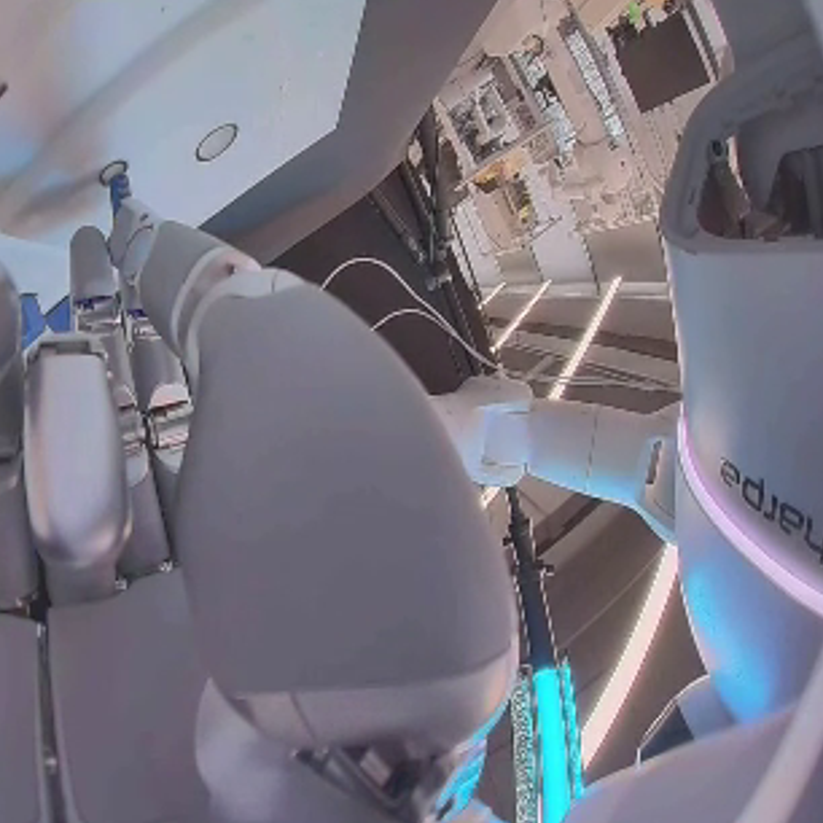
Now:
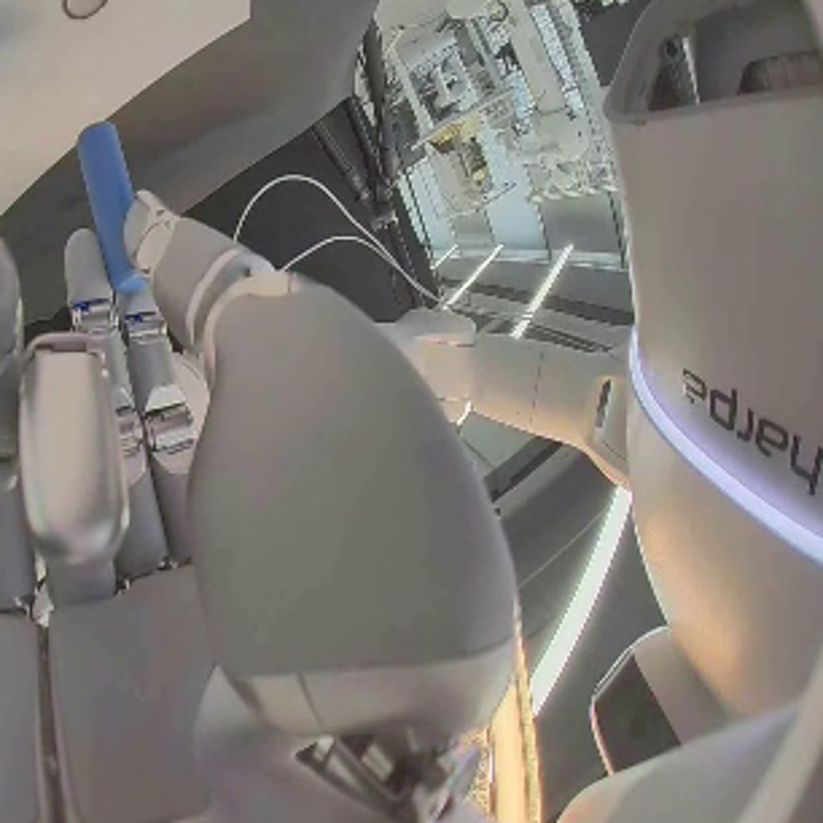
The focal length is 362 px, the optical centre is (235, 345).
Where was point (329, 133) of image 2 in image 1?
[385, 199]
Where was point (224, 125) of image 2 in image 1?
[297, 208]
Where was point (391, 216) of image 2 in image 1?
[445, 275]
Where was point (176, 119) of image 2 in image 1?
[259, 212]
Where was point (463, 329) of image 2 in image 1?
[520, 395]
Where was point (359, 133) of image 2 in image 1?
[412, 196]
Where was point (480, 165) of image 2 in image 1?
[524, 202]
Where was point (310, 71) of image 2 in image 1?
[376, 153]
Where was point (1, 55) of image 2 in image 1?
[136, 194]
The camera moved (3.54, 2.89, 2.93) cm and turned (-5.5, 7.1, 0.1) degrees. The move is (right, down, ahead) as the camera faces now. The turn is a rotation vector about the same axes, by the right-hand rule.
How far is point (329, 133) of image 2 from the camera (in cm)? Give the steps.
Match in image 1: (385, 199)
Lens distortion: too large to triangulate
Depth by eye ≈ 64.7 cm
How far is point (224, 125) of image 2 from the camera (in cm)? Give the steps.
Match in image 1: (297, 208)
Lens distortion: too large to triangulate
Depth by eye ≈ 38.5 cm
